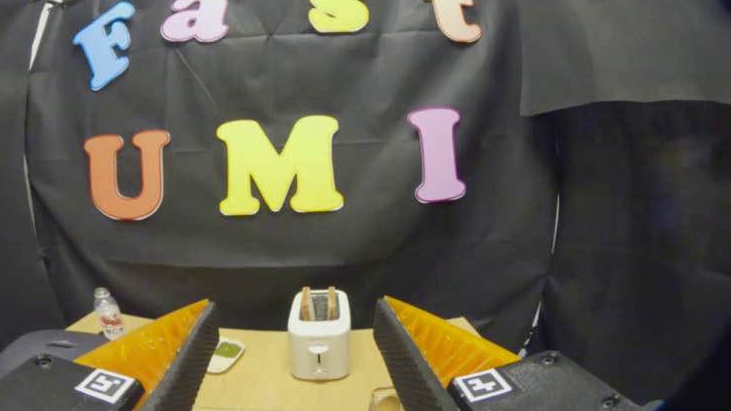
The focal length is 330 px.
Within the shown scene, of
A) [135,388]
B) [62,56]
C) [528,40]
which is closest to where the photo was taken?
[135,388]

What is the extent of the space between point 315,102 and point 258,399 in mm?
903

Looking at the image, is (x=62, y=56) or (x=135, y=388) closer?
(x=135, y=388)

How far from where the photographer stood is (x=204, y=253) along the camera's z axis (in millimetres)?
850

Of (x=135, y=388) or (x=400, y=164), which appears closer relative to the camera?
(x=135, y=388)

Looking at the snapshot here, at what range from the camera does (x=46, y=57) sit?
51.7cm

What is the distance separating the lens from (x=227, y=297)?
868mm

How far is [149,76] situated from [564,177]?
1431 mm

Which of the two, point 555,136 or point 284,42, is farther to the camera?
point 555,136

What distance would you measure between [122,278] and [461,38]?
4.912 ft

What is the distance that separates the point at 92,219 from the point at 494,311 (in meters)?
1.406

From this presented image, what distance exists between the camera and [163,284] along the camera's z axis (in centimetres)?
82.2

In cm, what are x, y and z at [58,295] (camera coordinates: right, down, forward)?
(-106.2, 42.0, 70.5)

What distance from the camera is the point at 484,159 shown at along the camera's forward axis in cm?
98.9

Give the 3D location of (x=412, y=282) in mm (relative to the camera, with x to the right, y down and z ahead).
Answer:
(156, 271, 979)

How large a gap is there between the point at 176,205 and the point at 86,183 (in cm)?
33.6

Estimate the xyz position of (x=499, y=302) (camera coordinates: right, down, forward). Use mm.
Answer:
(495, 390, 1029)

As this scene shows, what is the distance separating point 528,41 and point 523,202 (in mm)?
690

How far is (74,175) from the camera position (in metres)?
0.687

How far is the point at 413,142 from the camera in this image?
954 mm

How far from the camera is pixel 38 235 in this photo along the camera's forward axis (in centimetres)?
61.4

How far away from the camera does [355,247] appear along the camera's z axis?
0.933 m

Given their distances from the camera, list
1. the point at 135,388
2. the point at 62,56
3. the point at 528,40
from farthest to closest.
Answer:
1. the point at 528,40
2. the point at 62,56
3. the point at 135,388
